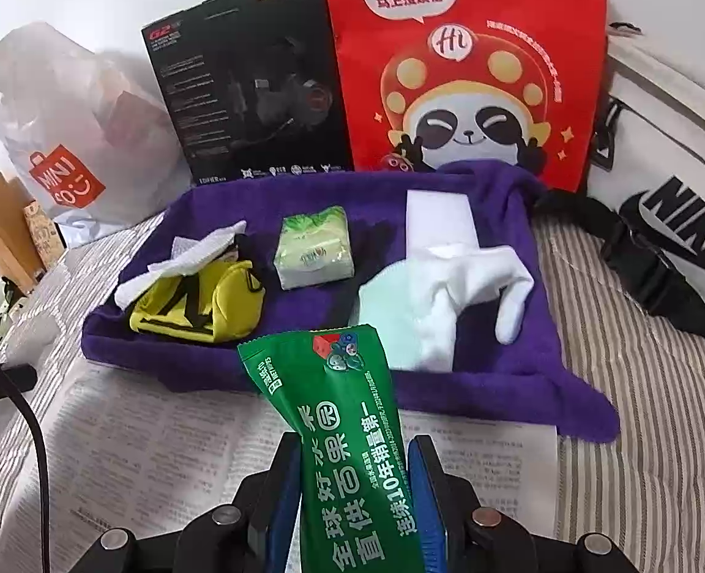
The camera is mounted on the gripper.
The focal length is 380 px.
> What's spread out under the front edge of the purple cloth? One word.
Newspaper
> I need the actual distance from the spot at [130, 100] to the green packet at [349, 484], not the on-screen one. In cm, please. Digits only.
46
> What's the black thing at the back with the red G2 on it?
A headset box
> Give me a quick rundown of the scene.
The gripper is holding a green packet with white Chinese lettering in front of a purple towel. On the towel are a yellow and black item, a small green and white packet and some white and pale green items. Behind it are a white MINISO bag, a black box and a red bag with a cartoon panda, with a Nike-branded item off to the right.
> Taking the spot at [118, 421] as the closer one, how much farther is the spot at [487, 228] (cm)? Digits only.
8
> Estimate the real-world distance between the spot at [391, 155] and the purple towel at [472, 403]. In cm, please. Digits only.
25
